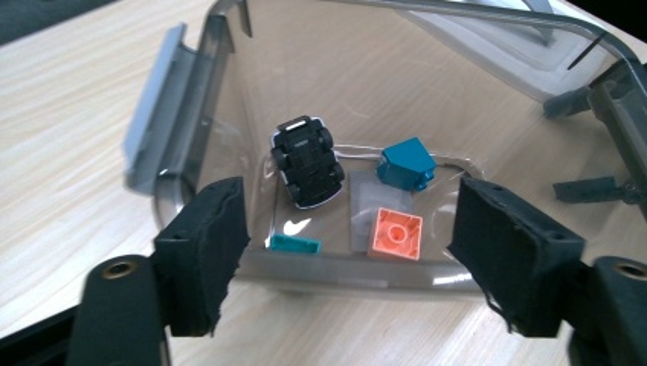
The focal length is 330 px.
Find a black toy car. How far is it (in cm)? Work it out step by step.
Pixel: (313, 174)
Edge pixels: (291, 120), (325, 200)
Span in pixels = sqrt((325 - 291)^2 + (200 - 120)^2) = 87 px
Real span ≈ 6.5 cm
Distance = focal length * real span / span in pixels = 330 * 6.5 / 87 = 24.7 cm
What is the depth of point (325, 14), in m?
0.194
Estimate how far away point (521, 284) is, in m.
0.073
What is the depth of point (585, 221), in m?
0.275
